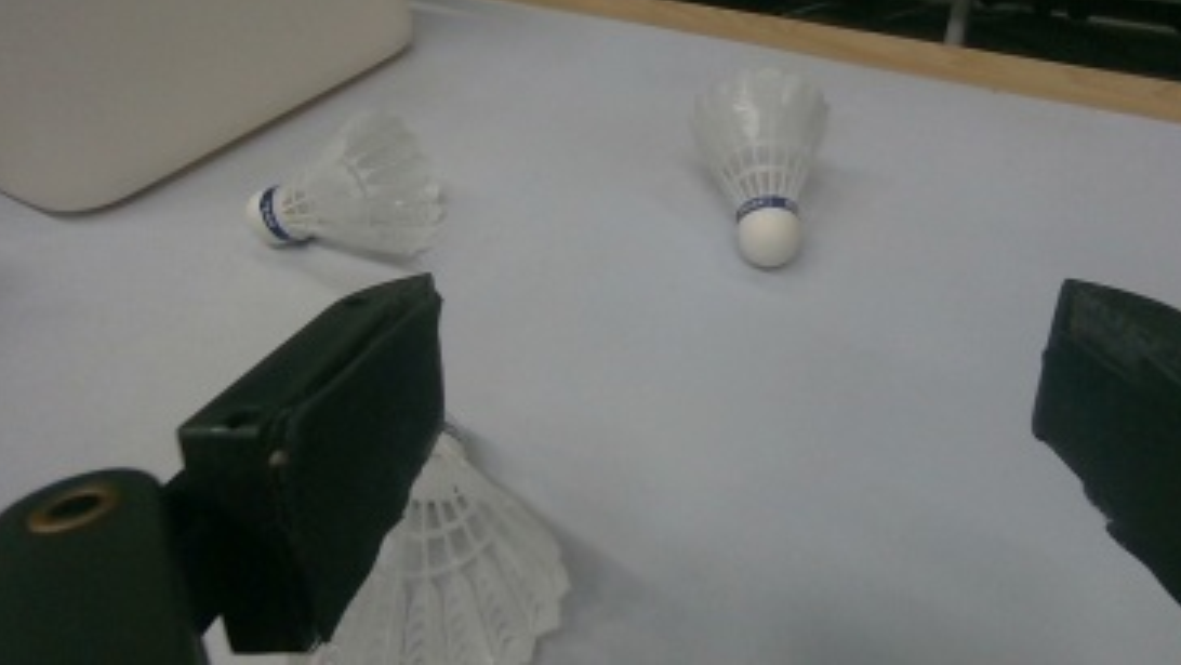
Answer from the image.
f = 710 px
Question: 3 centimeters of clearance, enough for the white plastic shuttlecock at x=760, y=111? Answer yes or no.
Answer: no

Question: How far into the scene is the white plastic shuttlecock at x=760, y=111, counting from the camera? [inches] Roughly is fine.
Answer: roughly 12 inches

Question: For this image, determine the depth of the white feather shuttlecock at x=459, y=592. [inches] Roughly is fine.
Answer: roughly 8 inches

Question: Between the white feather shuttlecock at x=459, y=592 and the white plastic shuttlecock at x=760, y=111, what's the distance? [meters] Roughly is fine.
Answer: roughly 0.22 meters

